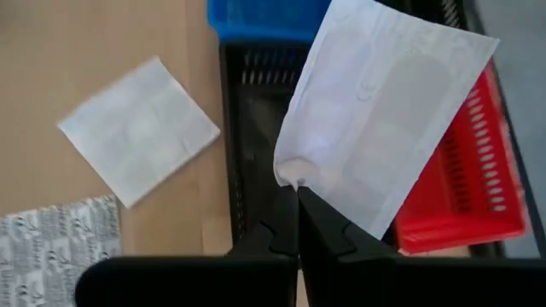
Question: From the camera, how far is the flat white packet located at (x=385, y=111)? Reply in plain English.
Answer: Maybe 10.8 centimetres.

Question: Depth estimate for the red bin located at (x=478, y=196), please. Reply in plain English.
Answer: 24.1 centimetres from the camera.

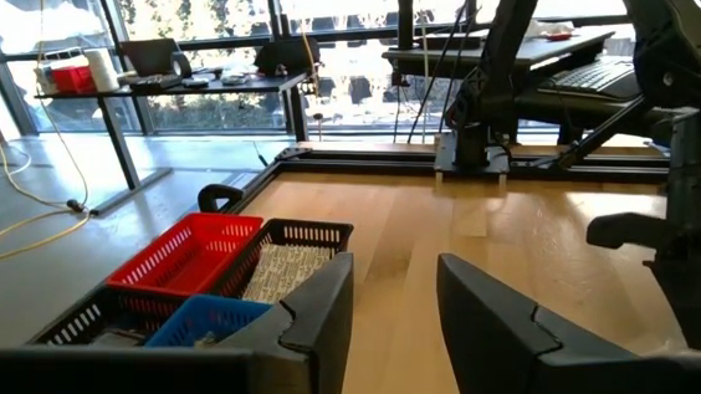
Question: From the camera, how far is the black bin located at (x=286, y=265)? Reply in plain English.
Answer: Maybe 46.1 centimetres.

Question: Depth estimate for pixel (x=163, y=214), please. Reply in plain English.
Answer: 251.3 centimetres from the camera.

